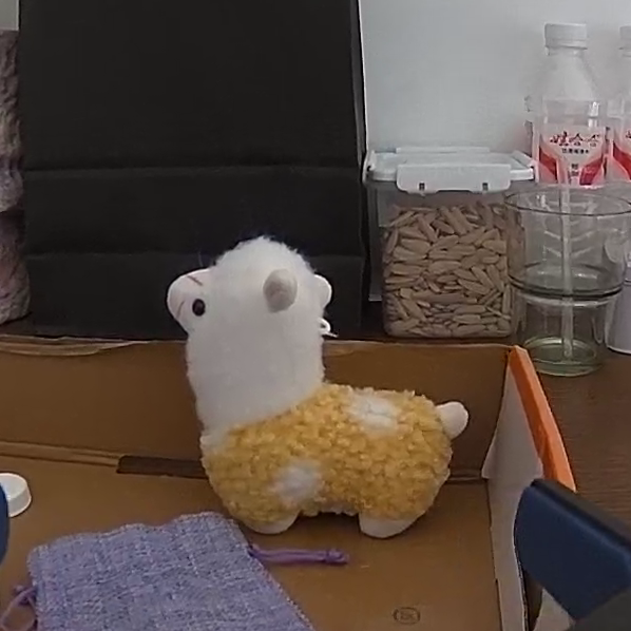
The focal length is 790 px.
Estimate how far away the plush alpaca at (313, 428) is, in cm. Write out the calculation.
Actual size ≈ 13.9 cm
Edges: (167, 294), (413, 521)
Apparent size = √((413 − 167)² + (521 − 294)²) = 335 px
Distance = focal length × actual size ÷ apparent size = 790 × 13.9 ÷ 335 = 32.8 cm
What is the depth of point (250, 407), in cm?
31.6
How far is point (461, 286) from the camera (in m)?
0.54
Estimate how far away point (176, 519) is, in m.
0.32
